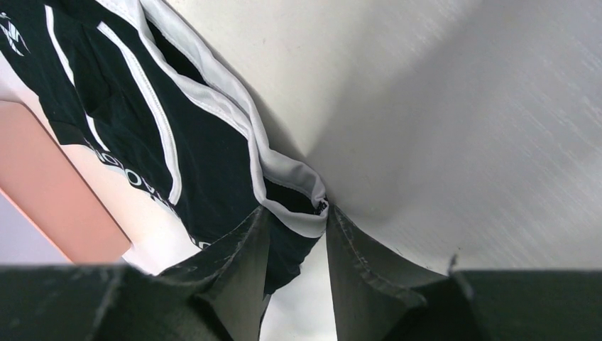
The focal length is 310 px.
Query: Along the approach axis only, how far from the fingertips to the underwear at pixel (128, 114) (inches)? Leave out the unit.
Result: 2.8
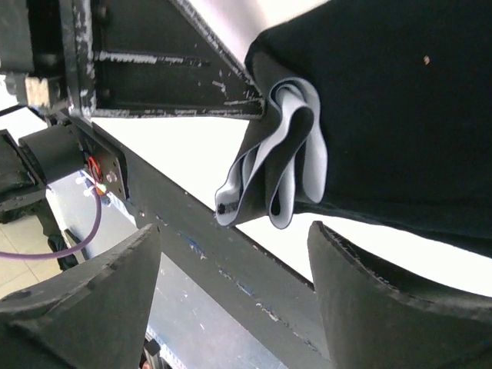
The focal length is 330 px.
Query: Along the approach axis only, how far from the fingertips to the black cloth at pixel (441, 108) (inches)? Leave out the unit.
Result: 0.9
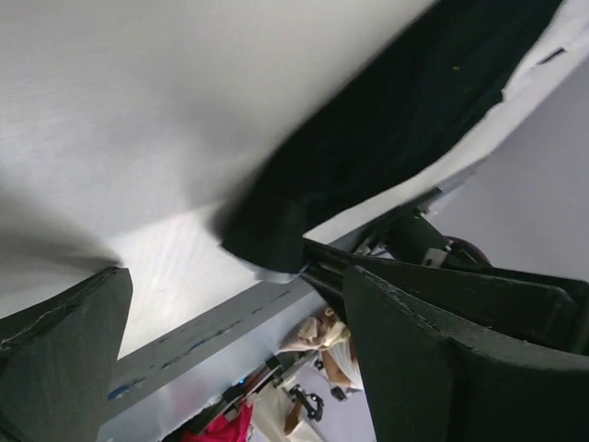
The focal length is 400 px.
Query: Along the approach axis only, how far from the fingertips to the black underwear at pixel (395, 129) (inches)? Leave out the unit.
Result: 3.0
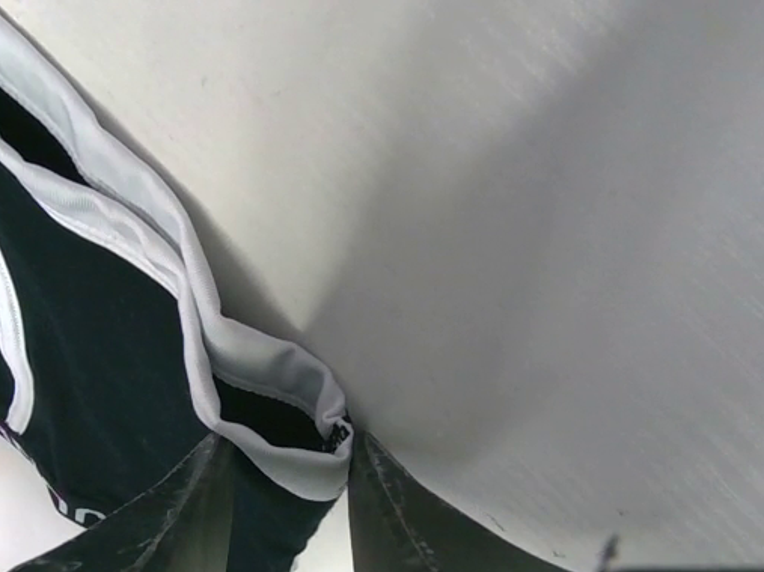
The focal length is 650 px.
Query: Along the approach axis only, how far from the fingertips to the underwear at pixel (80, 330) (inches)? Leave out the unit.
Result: 1.5
